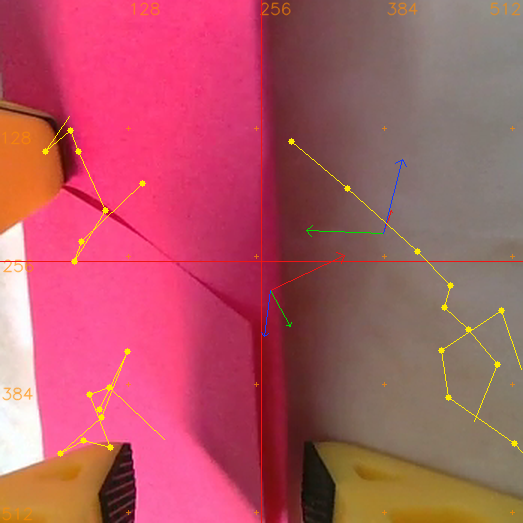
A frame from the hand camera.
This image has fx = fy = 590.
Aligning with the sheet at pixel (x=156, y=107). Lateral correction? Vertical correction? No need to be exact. Shift it 1 centimeter left and 5 centimeters up.
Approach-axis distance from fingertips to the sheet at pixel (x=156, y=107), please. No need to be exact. 3 centimeters more.
